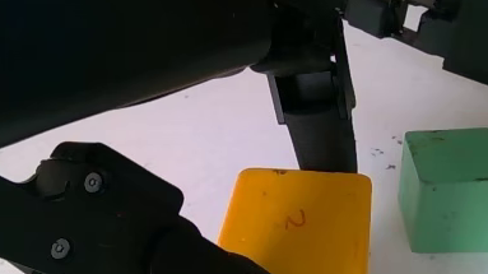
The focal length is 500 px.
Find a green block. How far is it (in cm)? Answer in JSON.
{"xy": [461, 180], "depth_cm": 24.1}
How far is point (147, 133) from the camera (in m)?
0.395
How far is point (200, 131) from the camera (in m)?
0.385
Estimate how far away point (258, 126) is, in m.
0.382
